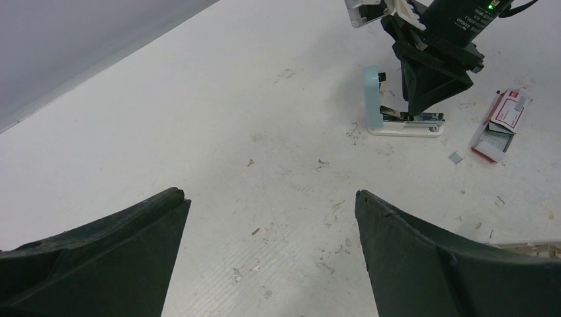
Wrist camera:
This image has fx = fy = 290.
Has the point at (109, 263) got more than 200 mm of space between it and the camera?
No.
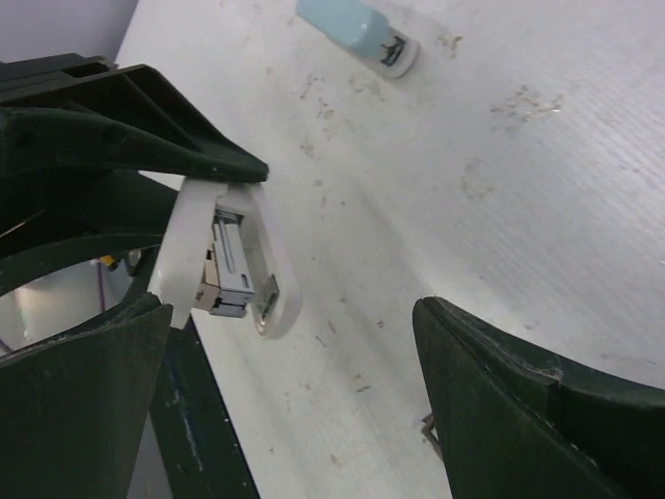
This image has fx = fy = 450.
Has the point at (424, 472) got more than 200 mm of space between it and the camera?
Yes.
